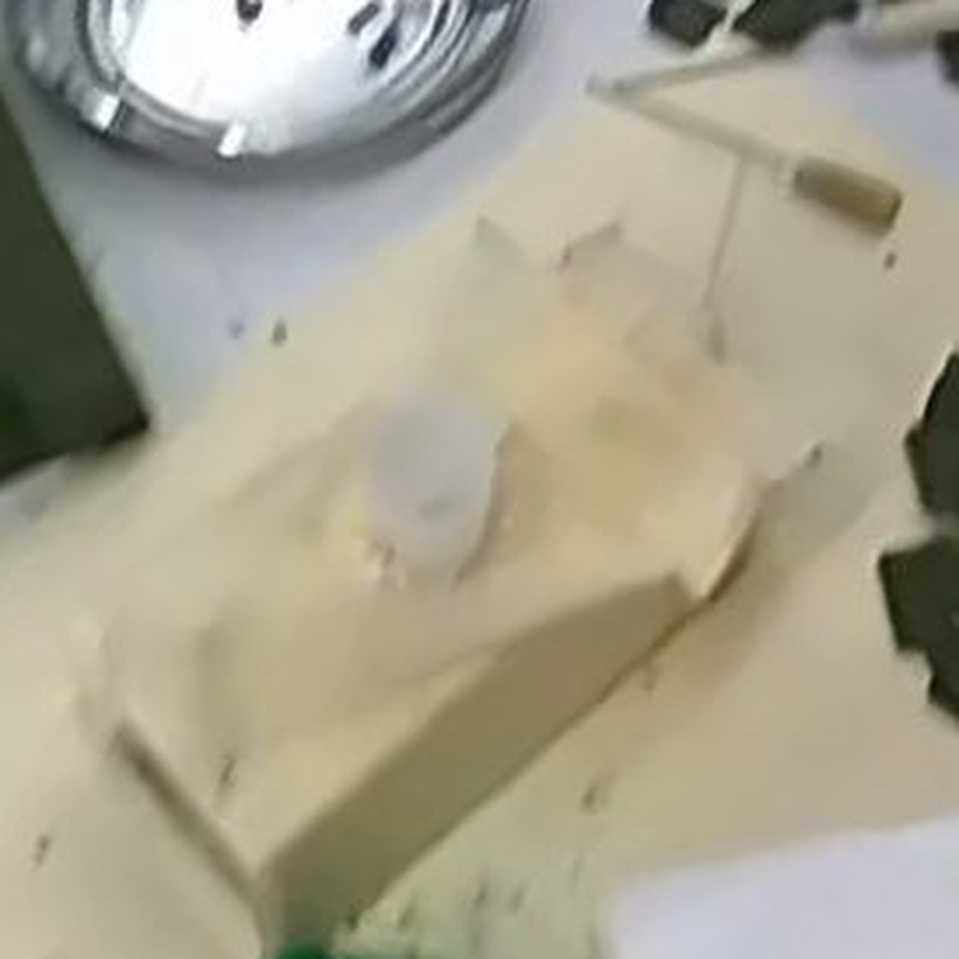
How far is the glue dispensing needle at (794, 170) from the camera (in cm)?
30.2
